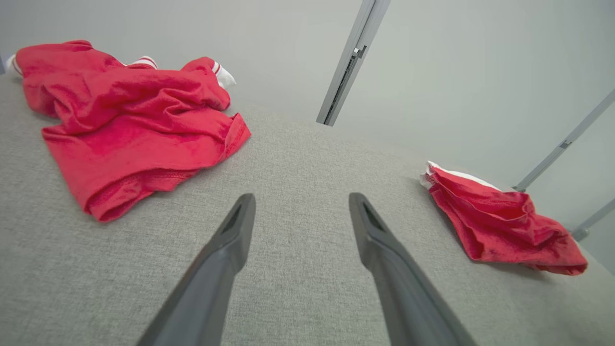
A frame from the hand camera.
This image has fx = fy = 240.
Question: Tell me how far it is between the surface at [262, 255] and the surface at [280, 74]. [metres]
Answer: approx. 0.665 m

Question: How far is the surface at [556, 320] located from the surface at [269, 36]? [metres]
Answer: approx. 0.799 m

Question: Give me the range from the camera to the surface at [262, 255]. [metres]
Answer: approx. 0.185 m

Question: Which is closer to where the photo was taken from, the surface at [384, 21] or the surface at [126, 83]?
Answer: the surface at [126, 83]

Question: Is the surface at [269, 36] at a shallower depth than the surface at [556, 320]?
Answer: no

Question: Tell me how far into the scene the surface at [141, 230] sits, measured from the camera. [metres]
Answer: approx. 0.167 m

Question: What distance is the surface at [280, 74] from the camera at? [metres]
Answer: approx. 0.720 m

